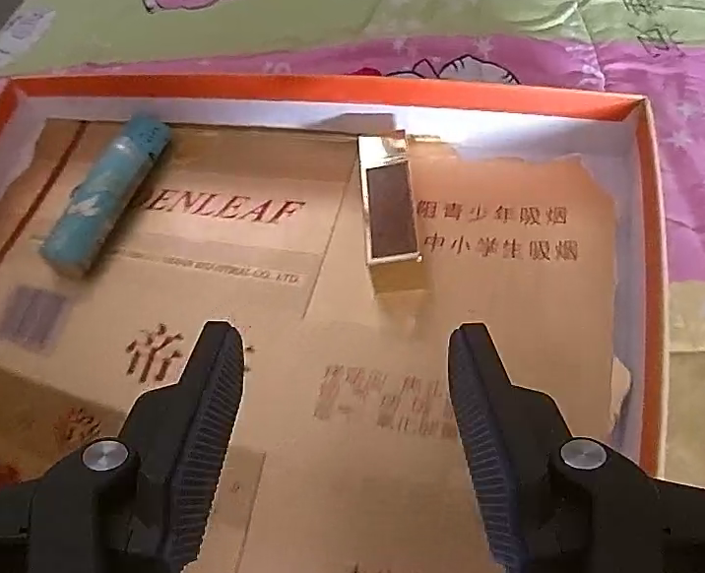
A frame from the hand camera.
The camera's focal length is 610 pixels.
Q: quick check: the tray at <648, 217> or the point at <677, 513> closer to cam? Format: JSON
A: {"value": "point at <677, 513>"}
Q: Is the point at <299, 466> nearer to the camera than the point at <379, 5>, or the other way round? Format: JSON
A: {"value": "point at <299, 466>"}
Q: The point at <560, 521>: more than 10cm from the lens or not? Format: JSON
A: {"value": false}
Q: Which sits closer to the camera, the point at <244, 24> or the point at <665, 175>, in this frame? Format: JSON
A: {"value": "point at <665, 175>"}
Q: please estimate depth for the point at <233, 559>
Measure in centimetres. Format: JSON
A: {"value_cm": 17.5}
